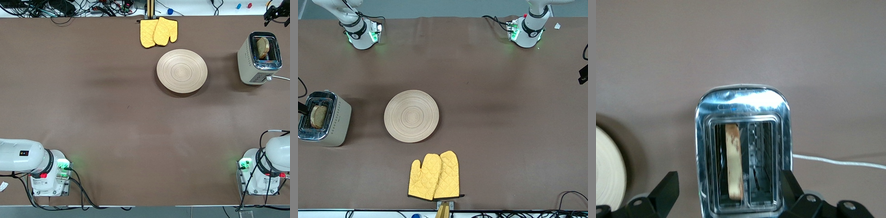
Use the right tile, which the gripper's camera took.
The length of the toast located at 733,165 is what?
12.4 cm
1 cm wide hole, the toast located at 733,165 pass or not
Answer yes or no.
no
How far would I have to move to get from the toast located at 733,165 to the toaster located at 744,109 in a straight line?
9.0 cm
